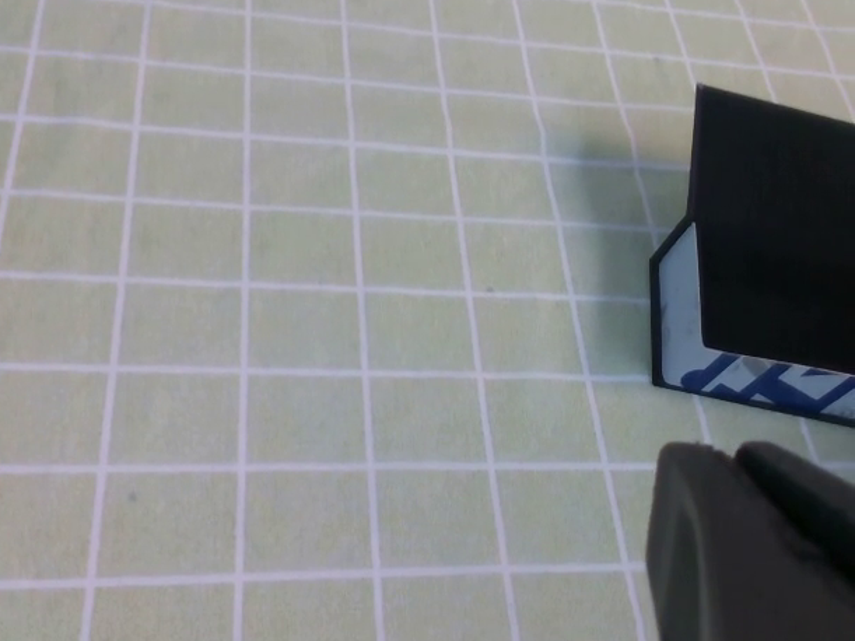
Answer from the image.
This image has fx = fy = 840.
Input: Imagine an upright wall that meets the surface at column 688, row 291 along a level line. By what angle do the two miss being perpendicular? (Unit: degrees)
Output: roughly 88 degrees
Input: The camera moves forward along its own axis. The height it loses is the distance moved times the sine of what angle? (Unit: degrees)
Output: roughly 57 degrees
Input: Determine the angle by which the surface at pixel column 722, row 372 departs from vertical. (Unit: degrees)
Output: roughly 0 degrees
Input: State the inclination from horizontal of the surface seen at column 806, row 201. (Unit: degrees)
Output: roughly 7 degrees
